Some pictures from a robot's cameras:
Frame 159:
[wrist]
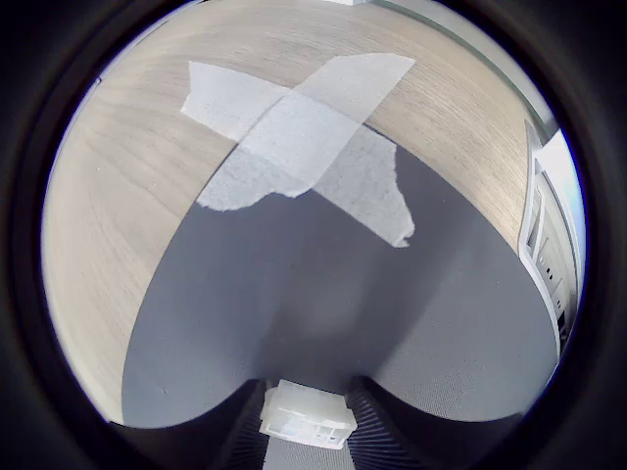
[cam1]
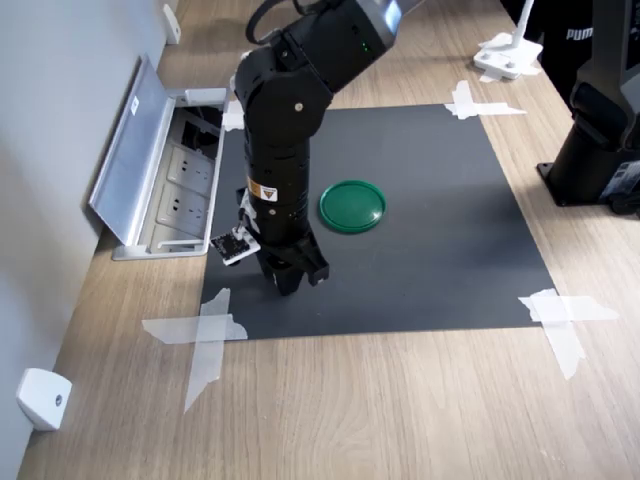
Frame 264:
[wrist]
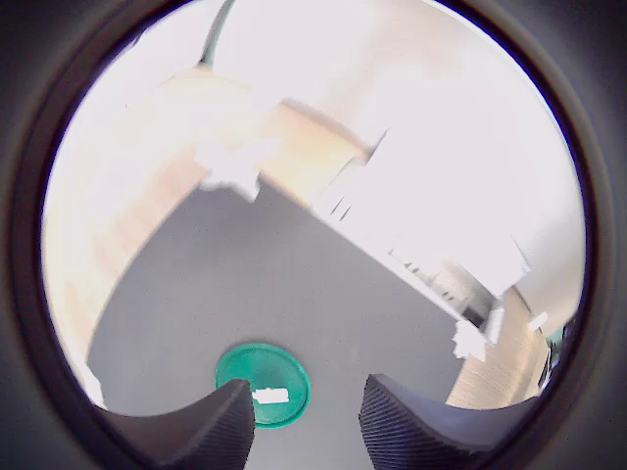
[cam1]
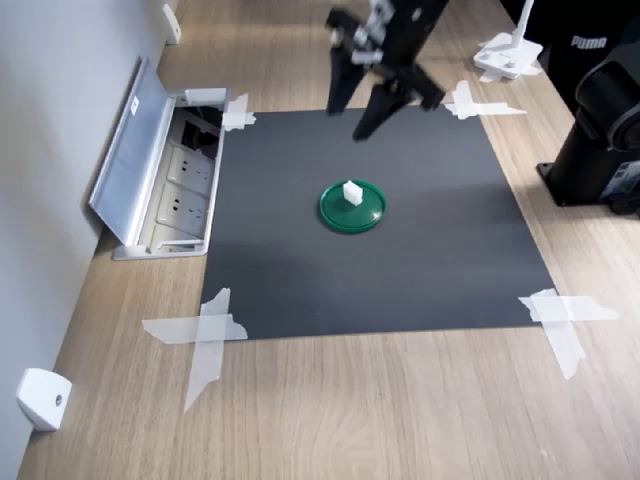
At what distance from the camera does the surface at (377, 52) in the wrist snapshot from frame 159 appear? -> 3.7 inches
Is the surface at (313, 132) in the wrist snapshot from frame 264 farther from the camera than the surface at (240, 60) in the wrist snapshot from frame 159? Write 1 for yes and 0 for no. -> 1
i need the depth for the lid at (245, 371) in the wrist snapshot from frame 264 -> 8.3 inches
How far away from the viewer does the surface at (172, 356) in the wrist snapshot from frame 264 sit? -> 7.7 inches
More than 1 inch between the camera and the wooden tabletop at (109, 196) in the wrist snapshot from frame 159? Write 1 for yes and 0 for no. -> 1
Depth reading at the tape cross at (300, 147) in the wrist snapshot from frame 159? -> 3.4 inches
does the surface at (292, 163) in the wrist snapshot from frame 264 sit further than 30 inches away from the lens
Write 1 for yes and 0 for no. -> 0
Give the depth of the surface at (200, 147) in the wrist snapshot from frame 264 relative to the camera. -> 11.8 inches
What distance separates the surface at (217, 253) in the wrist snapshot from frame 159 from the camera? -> 3.3 inches
